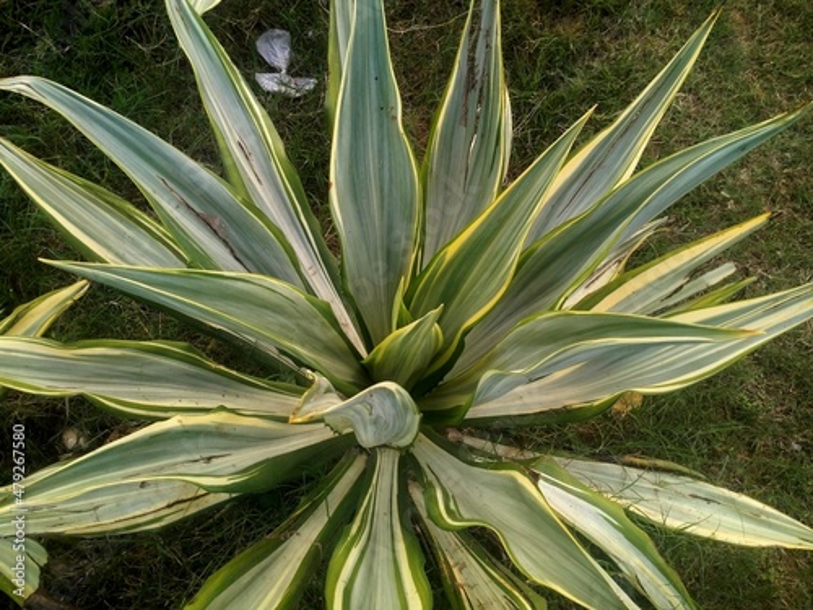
The white plastic wrapper — how wide is it in reality?
Answer:
approx. 0.07 meters
Could you tell me how long the white plastic wrapper is in the real world?
Answer:
approx. 0.14 meters
Along the viewing direction, how far away is the white plastic wrapper?
Answer:
approx. 2.51 meters
